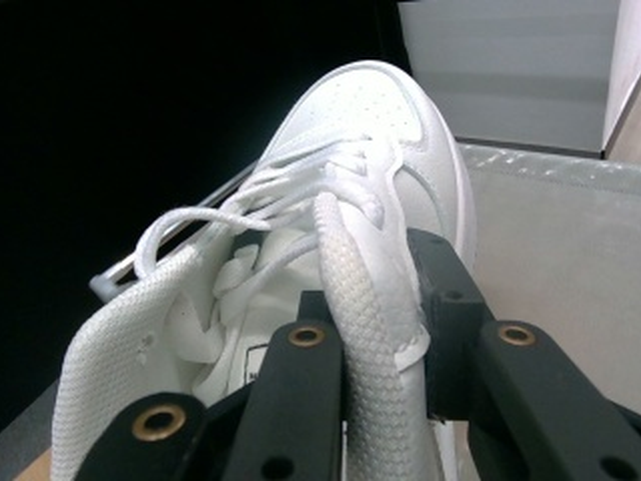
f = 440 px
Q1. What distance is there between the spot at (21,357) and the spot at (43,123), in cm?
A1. 55.4 cm.

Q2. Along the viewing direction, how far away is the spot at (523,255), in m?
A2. 0.261 m.

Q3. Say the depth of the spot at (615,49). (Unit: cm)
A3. 127.3 cm.

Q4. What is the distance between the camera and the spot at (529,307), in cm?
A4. 23.2 cm.

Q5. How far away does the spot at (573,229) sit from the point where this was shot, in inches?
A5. 10.4 in.

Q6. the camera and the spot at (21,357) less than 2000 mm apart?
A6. Yep.

